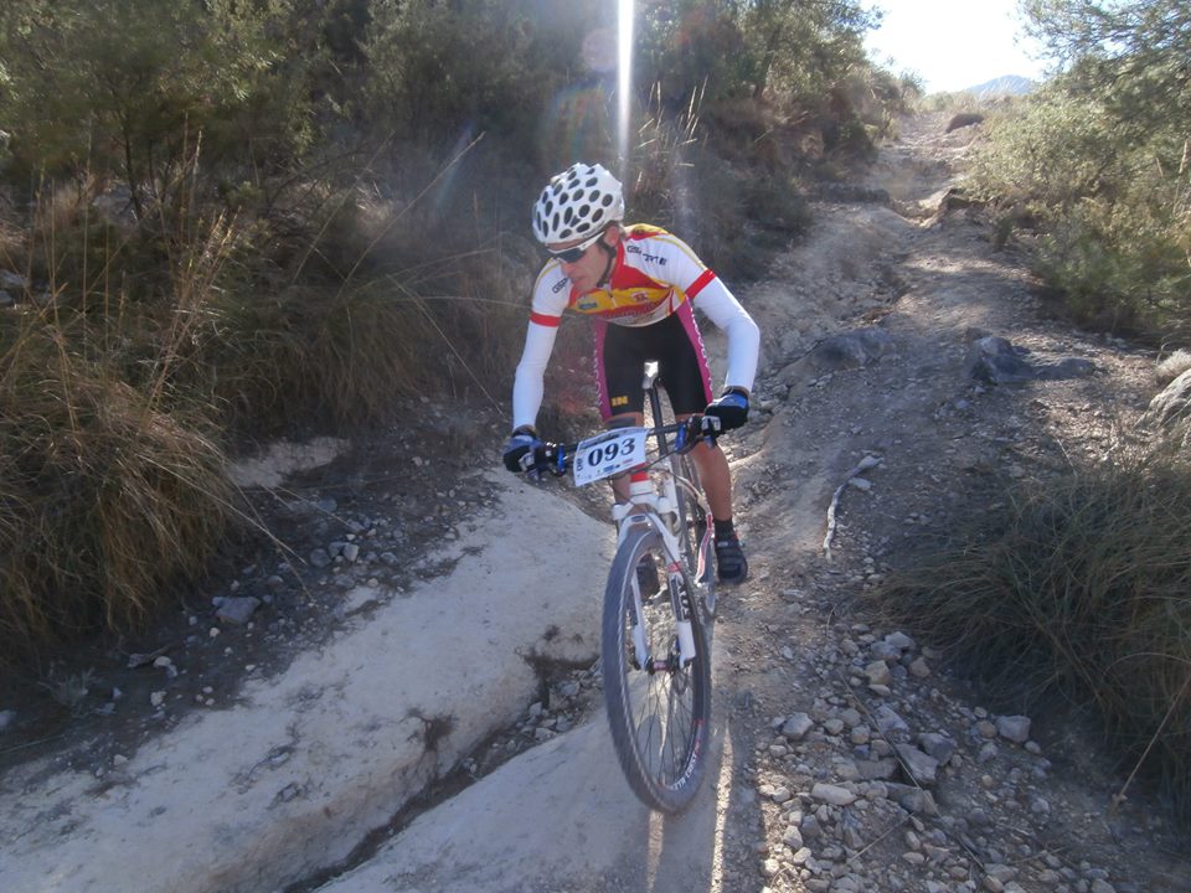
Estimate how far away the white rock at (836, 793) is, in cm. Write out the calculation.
Opposite edges: (811, 790), (855, 800)
Actual size ≈ 15.0 cm
Size in pixels = √((855 − 811)² + (800 − 790)²) = 45 px
Focal length ≈ 850 px
Distance = focal length × actual size ÷ size in pixels = 850 × 15.0 ÷ 45 = 283.3 cm
